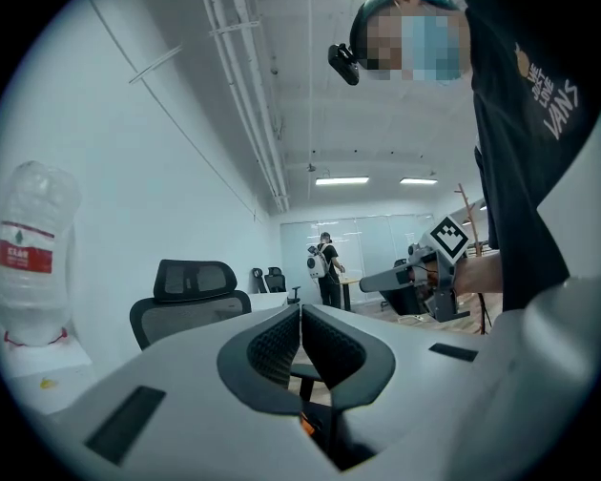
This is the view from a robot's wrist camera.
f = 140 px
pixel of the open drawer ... Open drawer not found.
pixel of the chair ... 189,299
